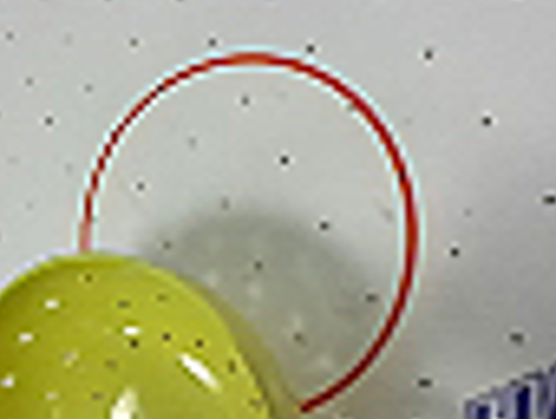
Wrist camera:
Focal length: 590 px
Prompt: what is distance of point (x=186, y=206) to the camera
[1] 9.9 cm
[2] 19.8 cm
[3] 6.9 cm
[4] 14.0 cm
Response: 2

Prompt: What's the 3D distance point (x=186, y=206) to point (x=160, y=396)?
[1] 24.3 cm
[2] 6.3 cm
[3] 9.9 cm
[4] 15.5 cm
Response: 2

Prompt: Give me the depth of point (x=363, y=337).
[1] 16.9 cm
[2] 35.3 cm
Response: 1

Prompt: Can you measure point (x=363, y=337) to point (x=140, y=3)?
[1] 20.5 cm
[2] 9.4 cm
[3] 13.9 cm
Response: 3

